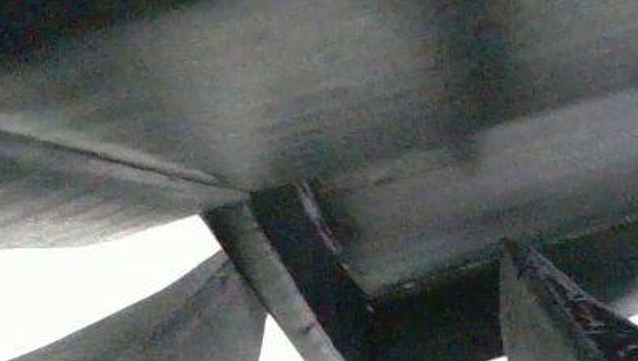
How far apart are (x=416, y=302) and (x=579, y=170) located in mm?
54

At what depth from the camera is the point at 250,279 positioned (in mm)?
125

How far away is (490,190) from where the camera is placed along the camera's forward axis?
0.143 meters

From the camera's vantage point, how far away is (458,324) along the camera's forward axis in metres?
0.167

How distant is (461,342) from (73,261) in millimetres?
94

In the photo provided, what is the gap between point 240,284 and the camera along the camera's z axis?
130 millimetres

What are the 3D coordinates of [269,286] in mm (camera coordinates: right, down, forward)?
(-8, 19, 126)

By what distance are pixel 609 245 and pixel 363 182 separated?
0.068 m

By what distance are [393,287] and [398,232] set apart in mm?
24

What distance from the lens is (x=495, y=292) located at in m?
0.169

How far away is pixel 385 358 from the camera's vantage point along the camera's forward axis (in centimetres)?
16.7

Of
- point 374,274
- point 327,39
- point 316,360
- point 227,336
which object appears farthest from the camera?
point 374,274

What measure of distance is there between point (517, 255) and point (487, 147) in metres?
0.021

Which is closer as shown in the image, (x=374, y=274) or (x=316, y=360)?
(x=316, y=360)

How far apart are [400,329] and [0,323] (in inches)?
3.73

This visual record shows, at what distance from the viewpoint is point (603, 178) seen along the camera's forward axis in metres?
0.144

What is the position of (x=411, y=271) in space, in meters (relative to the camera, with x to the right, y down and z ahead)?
(0.023, 0.022, 0.167)

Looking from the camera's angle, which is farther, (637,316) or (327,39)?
(637,316)

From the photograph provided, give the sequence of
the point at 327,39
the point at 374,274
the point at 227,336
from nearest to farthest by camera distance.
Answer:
the point at 327,39
the point at 227,336
the point at 374,274

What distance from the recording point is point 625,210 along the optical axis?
156 millimetres

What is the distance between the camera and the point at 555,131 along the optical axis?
0.424ft

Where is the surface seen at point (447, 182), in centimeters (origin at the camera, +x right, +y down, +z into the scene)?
(2.6, 0.0, 14.0)
